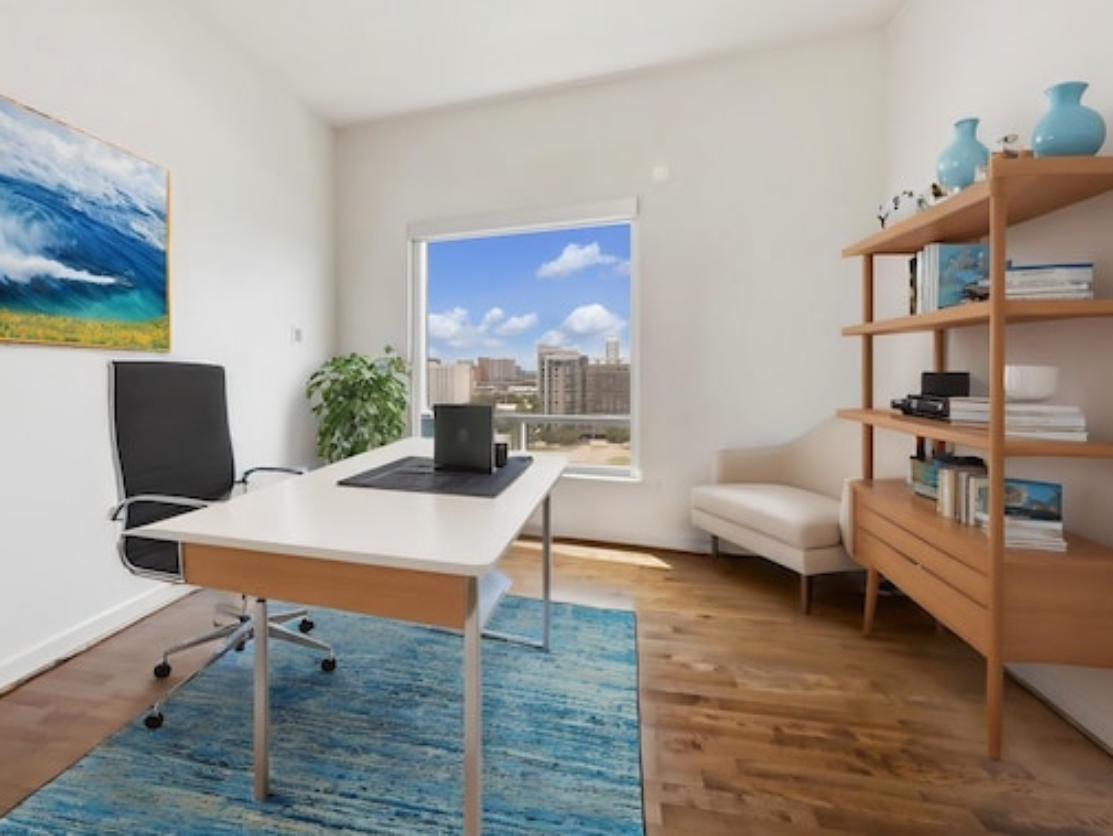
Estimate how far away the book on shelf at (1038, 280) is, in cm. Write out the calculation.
Endpoints: (966, 286), (1093, 285)
Real size ≈ 37.4 cm
Size in the image = √((1093 − 966)² + (286 − 285)²) = 127 px
Focal length ≈ 510 px
Depth = focal length × real size ÷ size in the image = 510 × 37.4 ÷ 127 = 150.2 cm
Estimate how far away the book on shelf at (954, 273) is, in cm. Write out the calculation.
Endpoints: (913, 277), (988, 277)
Real size ≈ 27.0 cm
Size in the image = 988 − 913 = 75 px
Depth = focal length × real size ÷ size in the image = 510 × 27.0 ÷ 75 = 183.6 cm
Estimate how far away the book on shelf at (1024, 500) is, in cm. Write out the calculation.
Endpoints: (974, 499), (1063, 500)
Real size ≈ 27.4 cm
Size in the image = √((1063 − 974)² + (500 − 499)²) = 89 px
Depth = focal length × real size ÷ size in the image = 510 × 27.4 ÷ 89 = 157.0 cm
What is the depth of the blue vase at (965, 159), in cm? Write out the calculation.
Endpoints: (978, 119), (945, 190)
Real size ≈ 28.4 cm
Size in the image = √((978 − 945)² + (190 − 119)²) = 78 px
Depth = focal length × real size ÷ size in the image = 510 × 28.4 ÷ 78 = 185.7 cm
